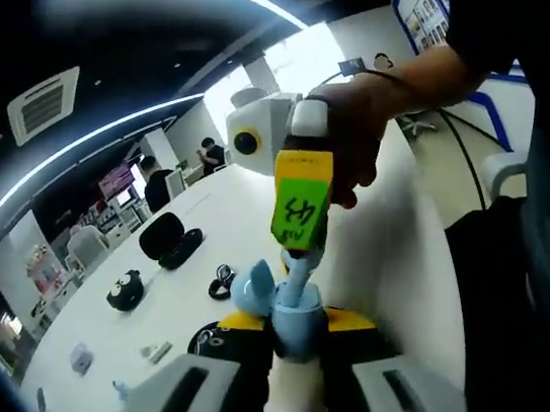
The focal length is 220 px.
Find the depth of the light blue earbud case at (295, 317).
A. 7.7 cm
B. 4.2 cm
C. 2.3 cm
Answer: A. 7.7 cm
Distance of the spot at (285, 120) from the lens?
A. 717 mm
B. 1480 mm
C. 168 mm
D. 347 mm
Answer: C. 168 mm
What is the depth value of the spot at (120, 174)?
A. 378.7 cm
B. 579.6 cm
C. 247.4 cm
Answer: C. 247.4 cm
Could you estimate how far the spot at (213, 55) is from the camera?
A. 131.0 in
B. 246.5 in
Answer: A. 131.0 in
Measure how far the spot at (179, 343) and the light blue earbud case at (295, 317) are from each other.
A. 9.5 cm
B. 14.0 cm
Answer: B. 14.0 cm
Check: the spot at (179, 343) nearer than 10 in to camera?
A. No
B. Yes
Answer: B. Yes
